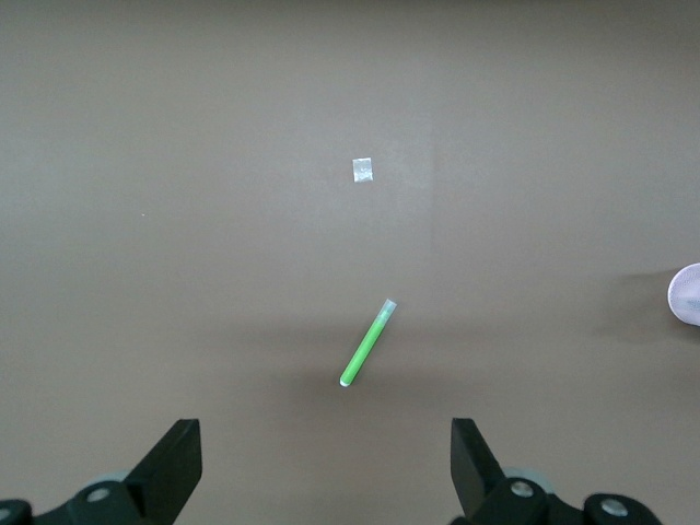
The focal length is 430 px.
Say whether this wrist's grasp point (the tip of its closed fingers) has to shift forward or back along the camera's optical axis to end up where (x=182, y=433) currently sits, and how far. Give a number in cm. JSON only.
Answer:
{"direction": "back", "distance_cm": 2.8}

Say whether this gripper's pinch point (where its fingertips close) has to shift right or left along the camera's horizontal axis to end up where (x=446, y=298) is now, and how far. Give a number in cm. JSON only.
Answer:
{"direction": "right", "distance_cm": 13.4}

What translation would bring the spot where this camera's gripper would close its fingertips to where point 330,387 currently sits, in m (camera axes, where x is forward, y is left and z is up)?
(0.414, 0.020, -0.102)

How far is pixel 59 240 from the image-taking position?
22.72 inches

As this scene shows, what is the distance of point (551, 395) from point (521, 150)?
328 mm

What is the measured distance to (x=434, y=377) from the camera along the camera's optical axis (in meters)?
0.571

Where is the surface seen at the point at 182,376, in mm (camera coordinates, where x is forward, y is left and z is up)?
(586, 238, -152)

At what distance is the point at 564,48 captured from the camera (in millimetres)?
529

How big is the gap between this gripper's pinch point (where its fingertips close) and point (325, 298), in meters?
0.406

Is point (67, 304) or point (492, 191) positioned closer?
point (492, 191)

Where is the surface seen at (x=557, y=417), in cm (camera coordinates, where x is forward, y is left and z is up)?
(56.9, -27.6, -20.3)

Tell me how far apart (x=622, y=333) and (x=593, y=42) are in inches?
14.77

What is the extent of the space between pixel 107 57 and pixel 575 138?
0.618 meters

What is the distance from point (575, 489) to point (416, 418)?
24.1cm

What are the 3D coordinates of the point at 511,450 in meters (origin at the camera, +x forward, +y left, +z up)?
(0.575, -0.216, -0.250)

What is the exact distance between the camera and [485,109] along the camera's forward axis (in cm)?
54.0

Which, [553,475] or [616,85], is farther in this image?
[553,475]

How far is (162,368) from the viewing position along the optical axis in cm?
58.6

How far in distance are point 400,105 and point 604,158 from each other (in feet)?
0.883

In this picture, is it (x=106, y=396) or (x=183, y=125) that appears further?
(x=106, y=396)

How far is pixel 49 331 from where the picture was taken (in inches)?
23.18

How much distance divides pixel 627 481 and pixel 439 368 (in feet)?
0.989

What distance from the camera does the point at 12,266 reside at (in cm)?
58.3

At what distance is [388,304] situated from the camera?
56.2cm

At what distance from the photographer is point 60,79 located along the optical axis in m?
0.558
